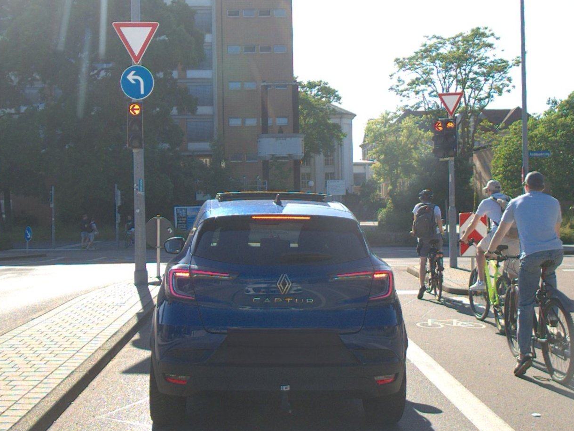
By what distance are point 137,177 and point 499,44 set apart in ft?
112

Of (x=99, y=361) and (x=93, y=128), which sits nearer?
(x=99, y=361)

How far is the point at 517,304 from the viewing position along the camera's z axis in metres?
7.88

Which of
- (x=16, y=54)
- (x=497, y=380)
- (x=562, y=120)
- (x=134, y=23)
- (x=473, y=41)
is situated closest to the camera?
(x=497, y=380)

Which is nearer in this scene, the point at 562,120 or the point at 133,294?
the point at 133,294

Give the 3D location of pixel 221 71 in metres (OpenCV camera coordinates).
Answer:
(-6.91, -14.35, 79.15)

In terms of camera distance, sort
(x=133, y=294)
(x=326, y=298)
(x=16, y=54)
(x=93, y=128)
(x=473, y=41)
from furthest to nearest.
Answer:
1. (x=473, y=41)
2. (x=93, y=128)
3. (x=16, y=54)
4. (x=133, y=294)
5. (x=326, y=298)

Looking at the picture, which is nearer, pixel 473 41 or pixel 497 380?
pixel 497 380

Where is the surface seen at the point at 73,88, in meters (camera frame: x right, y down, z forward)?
(-14.15, -8.00, 49.98)

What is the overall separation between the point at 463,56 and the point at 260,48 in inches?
925

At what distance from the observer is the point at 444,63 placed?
69498 millimetres

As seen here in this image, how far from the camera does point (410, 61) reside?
69.3 meters

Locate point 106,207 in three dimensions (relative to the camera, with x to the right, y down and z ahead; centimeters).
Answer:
(-1524, -61, 6405)

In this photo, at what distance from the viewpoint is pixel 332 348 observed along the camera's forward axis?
4.84m

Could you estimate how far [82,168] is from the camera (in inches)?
1980

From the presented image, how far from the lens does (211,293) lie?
16.0 ft

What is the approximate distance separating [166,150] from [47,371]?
5827 centimetres

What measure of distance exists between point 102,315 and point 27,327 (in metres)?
1.21

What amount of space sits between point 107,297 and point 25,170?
1653 inches

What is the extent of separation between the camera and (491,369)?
7.28 m

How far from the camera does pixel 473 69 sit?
70047 millimetres

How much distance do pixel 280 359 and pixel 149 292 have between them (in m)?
7.81

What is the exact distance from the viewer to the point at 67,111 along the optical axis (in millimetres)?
50347
